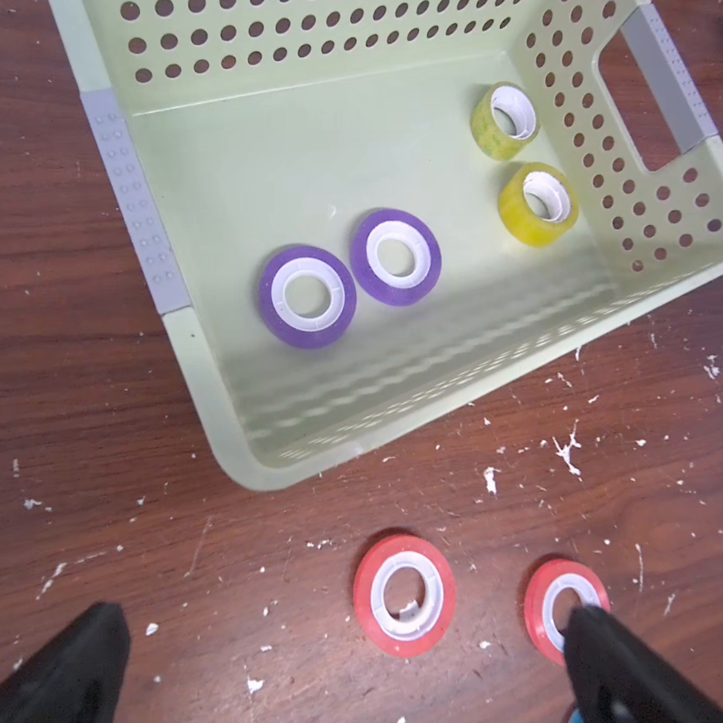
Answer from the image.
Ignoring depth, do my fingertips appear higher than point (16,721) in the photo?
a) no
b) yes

b)

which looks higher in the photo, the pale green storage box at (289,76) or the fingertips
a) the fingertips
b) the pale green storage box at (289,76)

b)

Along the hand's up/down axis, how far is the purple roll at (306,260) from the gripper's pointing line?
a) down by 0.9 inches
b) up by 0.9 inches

b)

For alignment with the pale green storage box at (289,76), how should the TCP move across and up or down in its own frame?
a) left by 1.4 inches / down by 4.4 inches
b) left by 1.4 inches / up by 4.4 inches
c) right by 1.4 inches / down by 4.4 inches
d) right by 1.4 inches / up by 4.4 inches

b)

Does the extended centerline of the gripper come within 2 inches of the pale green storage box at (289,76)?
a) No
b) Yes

a)

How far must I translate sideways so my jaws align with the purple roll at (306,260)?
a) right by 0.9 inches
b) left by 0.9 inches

b)

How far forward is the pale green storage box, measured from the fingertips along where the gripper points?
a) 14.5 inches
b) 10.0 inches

b)

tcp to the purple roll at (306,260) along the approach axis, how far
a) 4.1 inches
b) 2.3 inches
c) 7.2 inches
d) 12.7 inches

c)

